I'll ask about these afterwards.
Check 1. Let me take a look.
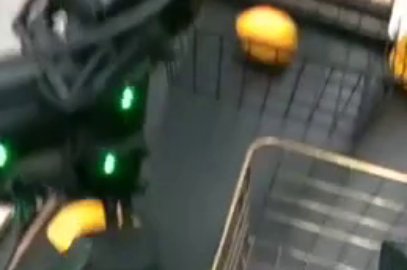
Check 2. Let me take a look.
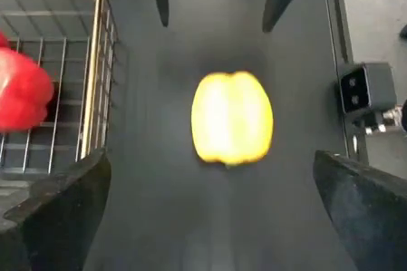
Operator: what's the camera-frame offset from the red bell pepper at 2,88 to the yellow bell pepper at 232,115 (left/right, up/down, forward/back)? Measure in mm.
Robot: Right by 198 millimetres, down by 23 millimetres and forward by 2 millimetres
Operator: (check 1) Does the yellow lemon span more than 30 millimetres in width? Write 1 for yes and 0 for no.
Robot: 1
